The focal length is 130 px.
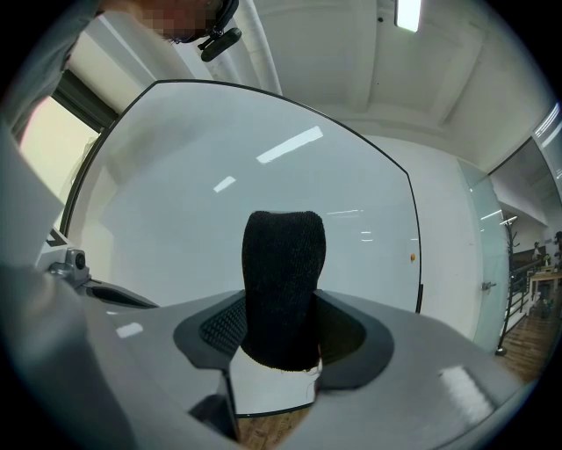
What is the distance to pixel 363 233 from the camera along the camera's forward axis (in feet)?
1.083

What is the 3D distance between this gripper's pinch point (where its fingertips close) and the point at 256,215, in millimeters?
61

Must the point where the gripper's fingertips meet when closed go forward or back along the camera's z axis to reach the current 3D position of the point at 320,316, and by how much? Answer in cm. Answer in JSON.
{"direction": "back", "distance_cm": 2.1}

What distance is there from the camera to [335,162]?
350 mm

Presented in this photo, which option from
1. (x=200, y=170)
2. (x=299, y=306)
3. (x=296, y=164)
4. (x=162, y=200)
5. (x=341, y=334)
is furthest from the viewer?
(x=296, y=164)

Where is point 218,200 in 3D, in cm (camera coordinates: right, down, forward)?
(-11.7, -4.1, 22.5)

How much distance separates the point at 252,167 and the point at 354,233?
291mm

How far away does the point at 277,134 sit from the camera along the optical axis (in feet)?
0.997

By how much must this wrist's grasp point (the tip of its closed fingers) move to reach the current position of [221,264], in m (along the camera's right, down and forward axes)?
(-0.095, 0.016, 0.100)

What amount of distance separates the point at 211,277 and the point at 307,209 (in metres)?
0.228

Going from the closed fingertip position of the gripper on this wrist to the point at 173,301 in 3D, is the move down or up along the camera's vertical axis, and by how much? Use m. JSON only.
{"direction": "down", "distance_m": 0.077}

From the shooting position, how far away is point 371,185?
0.393 m

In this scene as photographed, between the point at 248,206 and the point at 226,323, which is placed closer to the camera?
the point at 226,323

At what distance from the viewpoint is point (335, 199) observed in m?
0.318

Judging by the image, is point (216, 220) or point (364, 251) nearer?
point (216, 220)

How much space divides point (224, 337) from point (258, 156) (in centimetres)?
30.3

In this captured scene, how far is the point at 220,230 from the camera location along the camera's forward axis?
0.217m

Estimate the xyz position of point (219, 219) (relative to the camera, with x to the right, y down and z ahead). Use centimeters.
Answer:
(-11.1, -0.7, 22.0)

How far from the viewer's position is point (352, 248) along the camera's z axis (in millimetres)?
305

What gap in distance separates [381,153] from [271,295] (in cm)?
72.3

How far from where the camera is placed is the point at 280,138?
0.304 metres

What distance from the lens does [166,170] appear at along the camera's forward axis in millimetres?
200

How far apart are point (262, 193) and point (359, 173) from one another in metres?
0.334

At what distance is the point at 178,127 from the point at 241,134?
15.5cm

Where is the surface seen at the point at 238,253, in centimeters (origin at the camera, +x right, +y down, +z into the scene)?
(-7.6, 5.2, 21.9)

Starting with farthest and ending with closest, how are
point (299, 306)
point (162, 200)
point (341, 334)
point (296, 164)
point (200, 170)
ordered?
point (296, 164), point (200, 170), point (162, 200), point (299, 306), point (341, 334)

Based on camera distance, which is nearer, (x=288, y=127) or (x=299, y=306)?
(x=299, y=306)
